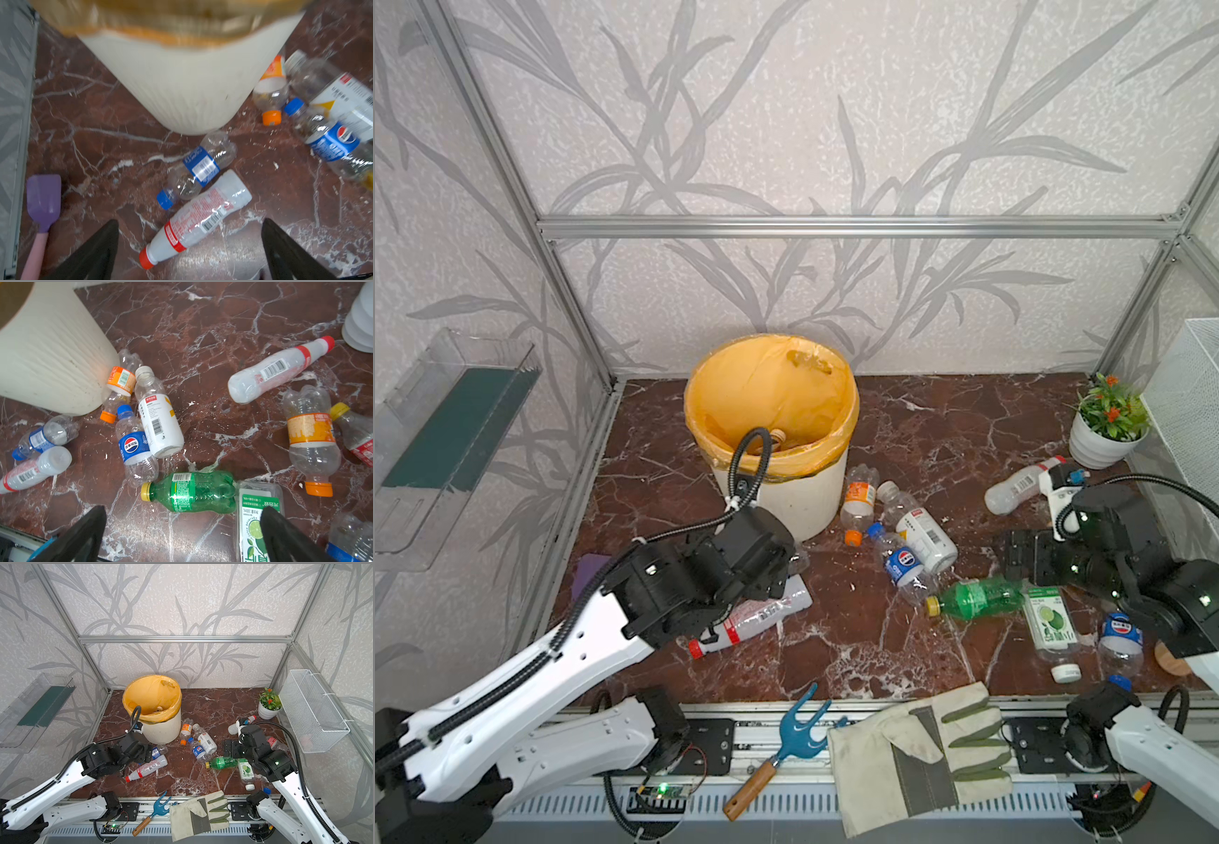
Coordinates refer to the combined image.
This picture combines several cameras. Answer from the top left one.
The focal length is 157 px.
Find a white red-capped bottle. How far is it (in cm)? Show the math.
Pixel: (199, 215)
Edge pixels: (141, 264), (243, 182)
Apparent size = sqrt((243 - 141)^2 + (264 - 182)^2) = 131 px
Actual size ≈ 20.4 cm
Distance from the camera = focal length * actual size / apparent size = 157 * 20.4 / 131 = 24.4 cm
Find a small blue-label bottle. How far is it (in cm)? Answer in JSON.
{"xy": [199, 167], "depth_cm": 25.3}
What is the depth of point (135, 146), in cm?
32.9
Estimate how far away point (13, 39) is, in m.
0.434
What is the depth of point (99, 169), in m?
0.324
